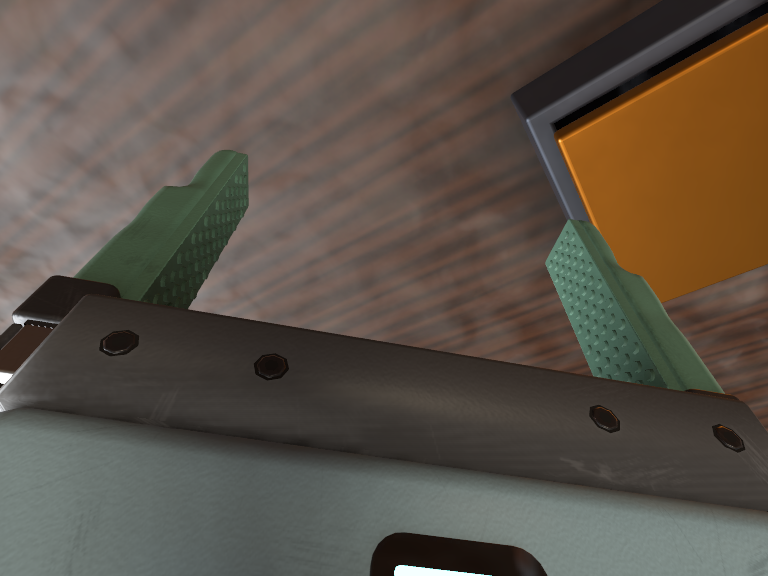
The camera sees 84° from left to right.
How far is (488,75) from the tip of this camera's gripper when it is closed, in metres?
0.10

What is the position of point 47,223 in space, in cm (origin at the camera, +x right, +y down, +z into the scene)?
(-21.6, -4.1, 27.3)

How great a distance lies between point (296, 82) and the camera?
0.21m

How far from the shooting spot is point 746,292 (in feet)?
0.93

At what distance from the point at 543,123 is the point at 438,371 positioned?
157mm

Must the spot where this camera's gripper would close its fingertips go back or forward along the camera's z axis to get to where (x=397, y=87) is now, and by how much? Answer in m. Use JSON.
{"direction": "forward", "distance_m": 0.062}

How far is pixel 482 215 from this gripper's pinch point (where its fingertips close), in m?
0.12

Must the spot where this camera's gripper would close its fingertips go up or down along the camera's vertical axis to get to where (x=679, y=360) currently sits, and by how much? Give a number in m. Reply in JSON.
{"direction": "down", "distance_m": 0.044}

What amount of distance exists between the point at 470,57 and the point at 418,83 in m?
0.03

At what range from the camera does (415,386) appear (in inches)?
2.46

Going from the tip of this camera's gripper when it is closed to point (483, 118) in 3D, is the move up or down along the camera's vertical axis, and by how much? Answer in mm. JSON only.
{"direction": "up", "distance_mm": 61}

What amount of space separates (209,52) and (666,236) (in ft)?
0.77

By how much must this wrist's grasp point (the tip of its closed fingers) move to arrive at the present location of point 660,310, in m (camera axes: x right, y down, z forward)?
(0.066, 0.033, -0.036)

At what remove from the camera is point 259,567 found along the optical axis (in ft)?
0.14

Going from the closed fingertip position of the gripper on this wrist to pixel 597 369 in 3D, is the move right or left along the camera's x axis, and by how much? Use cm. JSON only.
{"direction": "right", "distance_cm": 5.0}

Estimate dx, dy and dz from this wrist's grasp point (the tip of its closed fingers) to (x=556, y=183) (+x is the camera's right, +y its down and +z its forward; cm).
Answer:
(7.3, -2.3, 5.1)

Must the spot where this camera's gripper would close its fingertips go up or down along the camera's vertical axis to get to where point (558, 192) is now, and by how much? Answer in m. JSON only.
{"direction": "up", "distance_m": 0.019}

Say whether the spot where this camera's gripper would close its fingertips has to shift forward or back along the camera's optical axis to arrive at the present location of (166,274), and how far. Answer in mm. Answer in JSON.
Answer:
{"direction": "back", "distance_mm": 59}

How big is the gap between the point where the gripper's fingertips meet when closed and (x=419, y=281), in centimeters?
14.3

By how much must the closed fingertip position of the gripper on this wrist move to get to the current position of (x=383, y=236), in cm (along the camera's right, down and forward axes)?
(-0.9, -0.6, 11.8)
